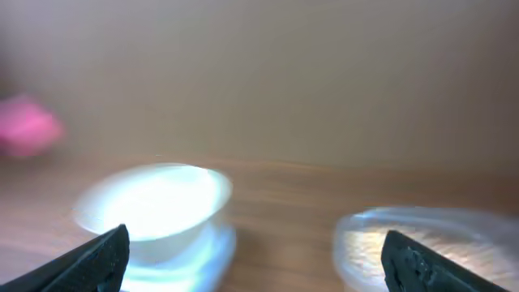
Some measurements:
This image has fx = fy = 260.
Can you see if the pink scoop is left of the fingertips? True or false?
True

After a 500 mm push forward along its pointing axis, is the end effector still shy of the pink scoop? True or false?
False

